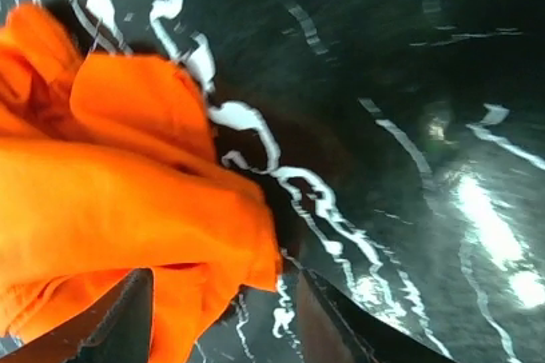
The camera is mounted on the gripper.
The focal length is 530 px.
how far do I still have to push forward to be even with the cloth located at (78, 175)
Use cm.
7 cm

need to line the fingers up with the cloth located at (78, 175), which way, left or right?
Left

